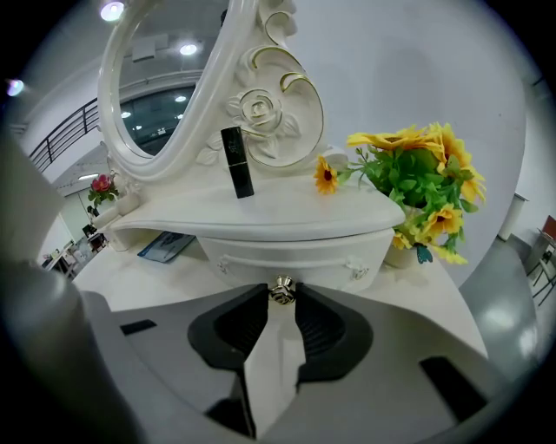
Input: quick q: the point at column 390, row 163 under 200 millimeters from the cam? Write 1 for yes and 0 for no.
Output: 1
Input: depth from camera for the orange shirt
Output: Not in view
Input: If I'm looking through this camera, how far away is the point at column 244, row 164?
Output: Approx. 126 millimeters
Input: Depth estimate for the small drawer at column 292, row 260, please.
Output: Approx. 104 millimeters
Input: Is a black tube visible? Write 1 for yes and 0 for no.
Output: 1
